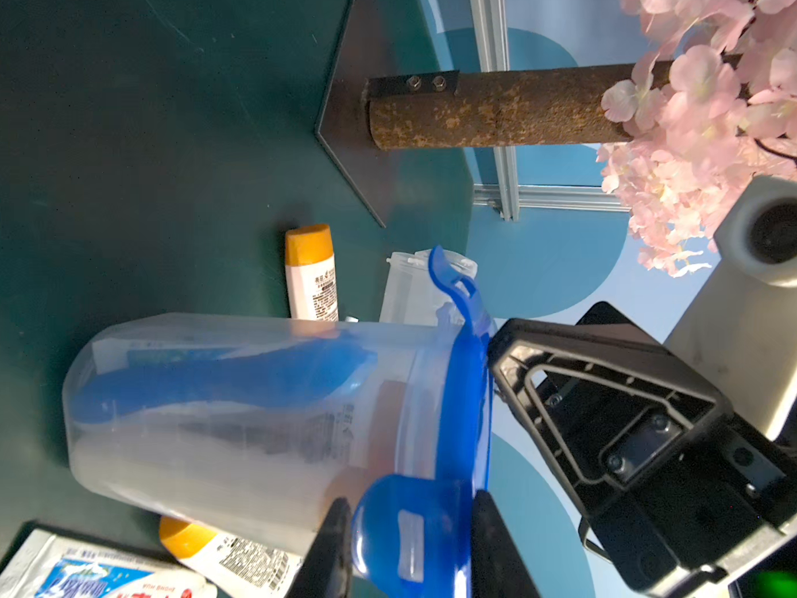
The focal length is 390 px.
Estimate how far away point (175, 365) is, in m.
0.126
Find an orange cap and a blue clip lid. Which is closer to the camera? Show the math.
Orange cap: at (309, 247), depth ≈ 23.7 cm
Blue clip lid: at (412, 517), depth ≈ 8.4 cm
Depths: 8.4 < 23.7
Closer to the camera: blue clip lid
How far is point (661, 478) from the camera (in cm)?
14.3
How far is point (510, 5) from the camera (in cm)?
43.4
